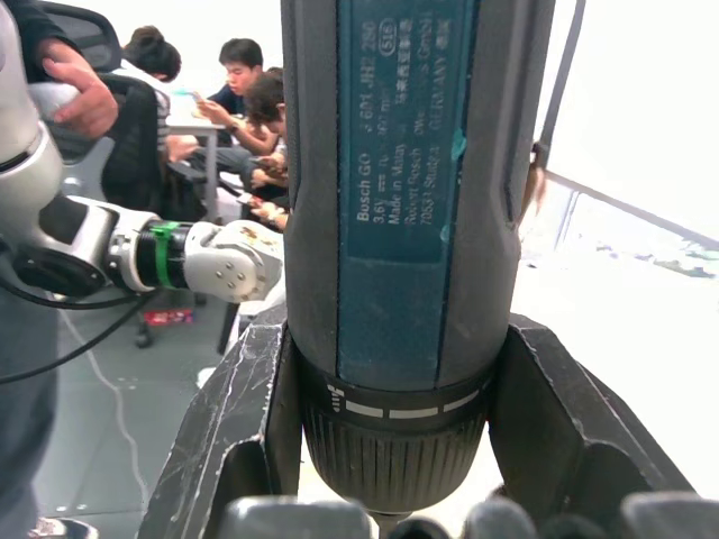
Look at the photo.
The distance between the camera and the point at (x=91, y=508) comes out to 947 mm.
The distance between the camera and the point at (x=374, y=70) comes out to 55 mm.
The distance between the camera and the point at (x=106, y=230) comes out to 350 mm.
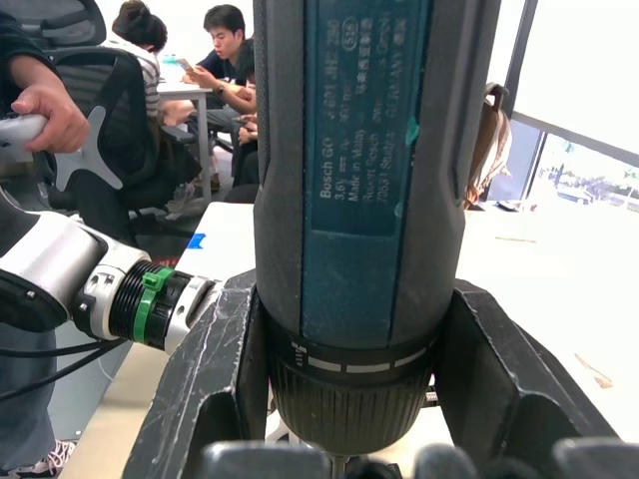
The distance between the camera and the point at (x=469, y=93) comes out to 57 mm.
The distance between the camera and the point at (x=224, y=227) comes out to 556 mm.
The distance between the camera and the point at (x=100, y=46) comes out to 1093 mm.
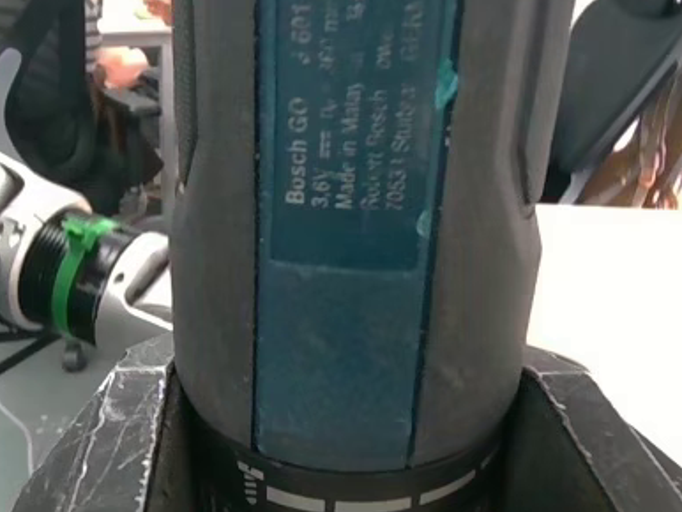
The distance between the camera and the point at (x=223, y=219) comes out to 62 mm.
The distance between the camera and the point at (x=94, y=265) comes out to 268 mm.
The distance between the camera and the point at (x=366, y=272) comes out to 61 mm.
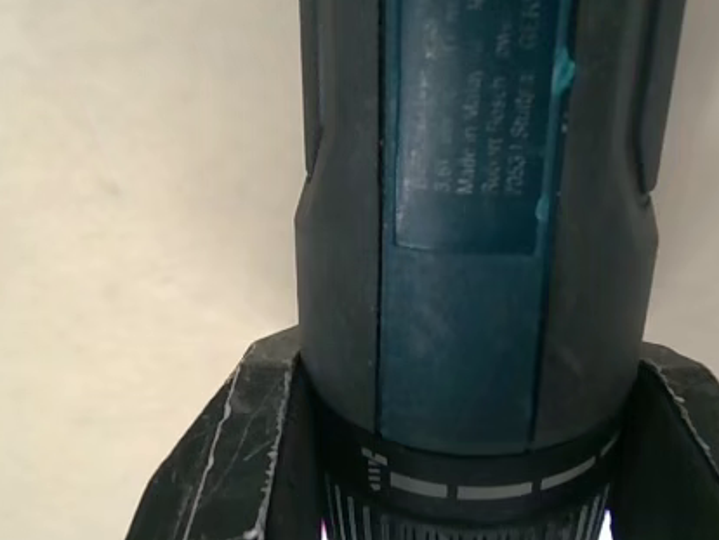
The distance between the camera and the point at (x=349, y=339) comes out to 69 mm.
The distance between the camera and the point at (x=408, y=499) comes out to 74 mm.
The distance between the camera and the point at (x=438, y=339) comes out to 65 mm.
